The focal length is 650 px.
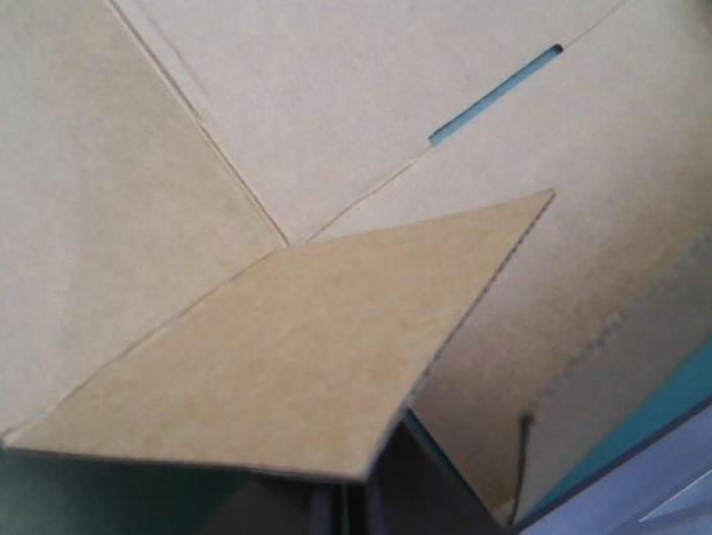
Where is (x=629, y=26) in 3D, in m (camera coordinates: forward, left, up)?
(0.230, -0.095, 0.084)

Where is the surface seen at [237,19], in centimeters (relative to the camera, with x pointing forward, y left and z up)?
(21.2, 3.9, 8.2)

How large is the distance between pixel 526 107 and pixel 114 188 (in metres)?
0.136

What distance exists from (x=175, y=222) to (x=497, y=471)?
0.123 m

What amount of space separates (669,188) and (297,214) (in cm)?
12.4

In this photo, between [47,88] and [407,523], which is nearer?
[407,523]

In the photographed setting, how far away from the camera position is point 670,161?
0.223m

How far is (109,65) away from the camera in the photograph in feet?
0.667

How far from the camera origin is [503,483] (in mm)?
198

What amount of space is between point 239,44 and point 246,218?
5.9 cm

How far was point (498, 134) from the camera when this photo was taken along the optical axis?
0.712 feet

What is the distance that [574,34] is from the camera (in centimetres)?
22.7

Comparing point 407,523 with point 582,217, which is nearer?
point 407,523

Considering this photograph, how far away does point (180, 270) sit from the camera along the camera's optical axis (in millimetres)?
195

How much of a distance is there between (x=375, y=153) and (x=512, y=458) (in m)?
0.104

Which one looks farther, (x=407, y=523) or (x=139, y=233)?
(x=139, y=233)

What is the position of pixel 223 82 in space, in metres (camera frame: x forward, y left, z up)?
(0.208, 0.043, 0.060)

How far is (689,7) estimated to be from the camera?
9.21 inches

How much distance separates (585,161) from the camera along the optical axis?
219 millimetres

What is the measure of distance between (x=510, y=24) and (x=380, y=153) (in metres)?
0.066

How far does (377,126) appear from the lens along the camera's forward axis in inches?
8.35
